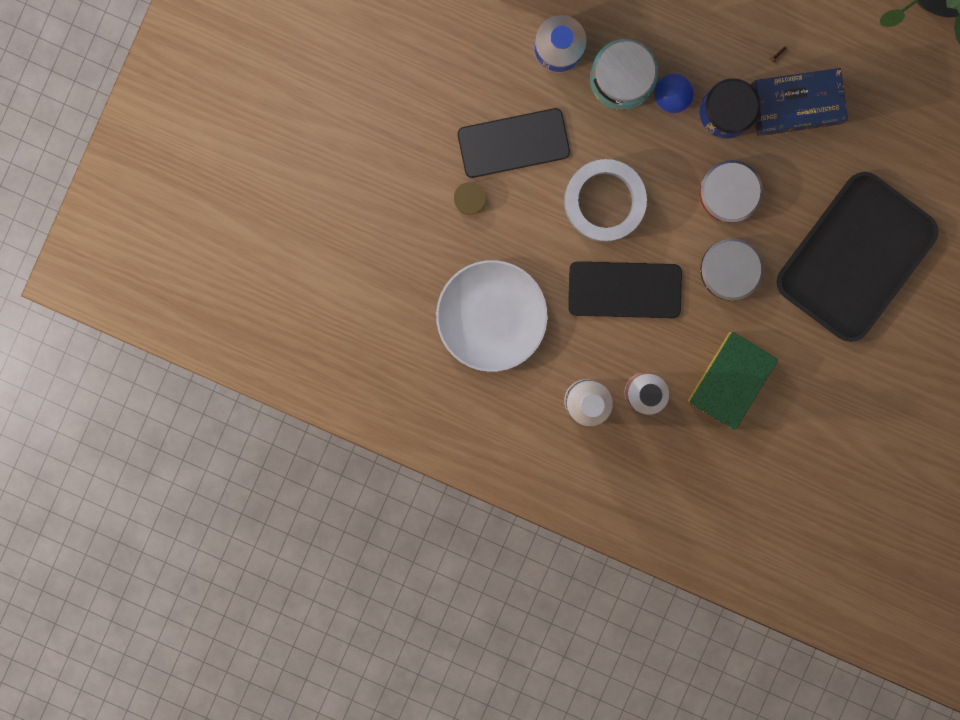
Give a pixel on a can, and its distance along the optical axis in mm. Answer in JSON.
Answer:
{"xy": [731, 191], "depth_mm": 3823}

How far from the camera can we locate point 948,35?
3.856m

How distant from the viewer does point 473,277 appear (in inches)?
151.43

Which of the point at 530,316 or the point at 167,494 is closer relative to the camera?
the point at 530,316

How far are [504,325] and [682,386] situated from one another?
26.0cm

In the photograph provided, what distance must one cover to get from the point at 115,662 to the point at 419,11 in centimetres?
135.6

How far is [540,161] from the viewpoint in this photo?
12.630 ft

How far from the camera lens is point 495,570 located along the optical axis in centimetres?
463.2

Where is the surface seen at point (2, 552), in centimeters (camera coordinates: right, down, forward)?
(-79.0, 31.9, 463.1)

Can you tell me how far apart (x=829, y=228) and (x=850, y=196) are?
53 millimetres

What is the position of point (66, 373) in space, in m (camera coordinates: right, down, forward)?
(-0.684, 0.022, 4.628)

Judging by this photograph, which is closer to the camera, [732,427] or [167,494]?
[732,427]

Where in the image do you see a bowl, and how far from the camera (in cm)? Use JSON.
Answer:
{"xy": [491, 315], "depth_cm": 385.6}

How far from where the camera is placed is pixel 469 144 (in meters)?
3.849

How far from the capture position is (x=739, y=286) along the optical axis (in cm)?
382.5

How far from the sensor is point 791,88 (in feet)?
12.395

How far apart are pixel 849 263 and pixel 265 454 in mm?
1195

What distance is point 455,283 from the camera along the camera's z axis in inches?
151.13
